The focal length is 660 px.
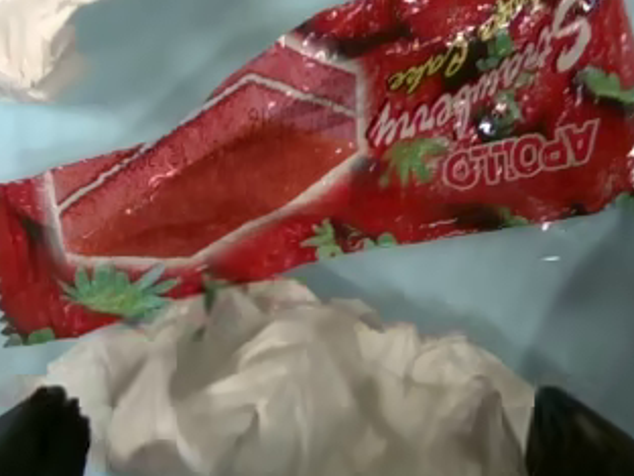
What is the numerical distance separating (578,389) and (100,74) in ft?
0.388

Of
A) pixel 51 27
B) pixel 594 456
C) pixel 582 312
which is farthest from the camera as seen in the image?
pixel 582 312

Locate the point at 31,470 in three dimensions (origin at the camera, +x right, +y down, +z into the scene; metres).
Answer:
(-0.034, 0.028, 0.080)

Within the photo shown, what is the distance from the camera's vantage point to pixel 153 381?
0.116 meters

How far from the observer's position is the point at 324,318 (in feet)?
0.404

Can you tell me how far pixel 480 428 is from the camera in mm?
114

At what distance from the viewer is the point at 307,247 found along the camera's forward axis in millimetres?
125

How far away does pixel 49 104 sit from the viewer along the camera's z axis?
4.79 inches

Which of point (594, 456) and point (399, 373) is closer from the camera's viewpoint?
point (594, 456)

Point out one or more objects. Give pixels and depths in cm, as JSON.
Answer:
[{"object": "red snack wrapper", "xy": [328, 169], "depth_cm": 12.1}]

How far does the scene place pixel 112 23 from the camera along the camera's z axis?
0.410 ft

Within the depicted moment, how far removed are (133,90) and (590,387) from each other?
0.372 ft

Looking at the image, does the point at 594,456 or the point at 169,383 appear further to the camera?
the point at 169,383

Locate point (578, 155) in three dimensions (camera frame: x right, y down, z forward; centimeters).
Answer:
(5.2, -1.7, 13.2)

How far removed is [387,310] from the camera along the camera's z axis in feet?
0.459

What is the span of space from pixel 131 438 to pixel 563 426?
2.68 inches

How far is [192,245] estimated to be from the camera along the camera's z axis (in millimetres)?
121

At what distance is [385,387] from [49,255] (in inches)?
2.53
